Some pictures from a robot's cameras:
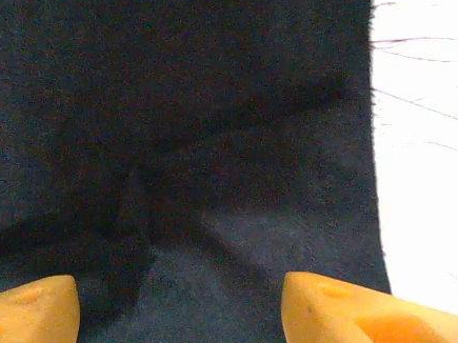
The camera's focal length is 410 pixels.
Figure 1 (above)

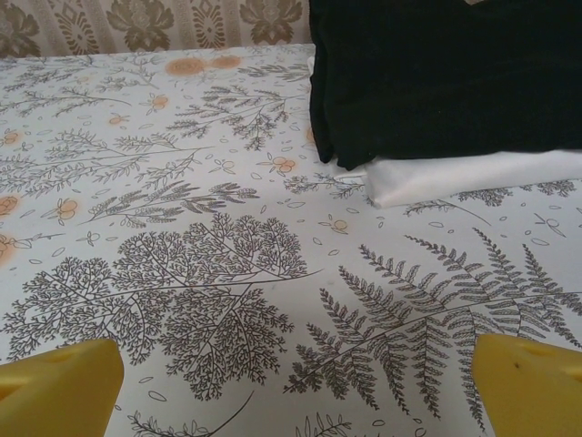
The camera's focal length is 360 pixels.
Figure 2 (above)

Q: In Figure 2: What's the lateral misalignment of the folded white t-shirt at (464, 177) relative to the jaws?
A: 0.106 m right.
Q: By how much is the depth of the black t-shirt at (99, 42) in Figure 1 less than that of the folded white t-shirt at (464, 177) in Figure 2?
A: 0.116 m.
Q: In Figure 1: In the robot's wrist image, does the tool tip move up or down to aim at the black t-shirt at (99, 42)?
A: Up.
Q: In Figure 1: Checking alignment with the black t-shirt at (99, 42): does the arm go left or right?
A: Left.
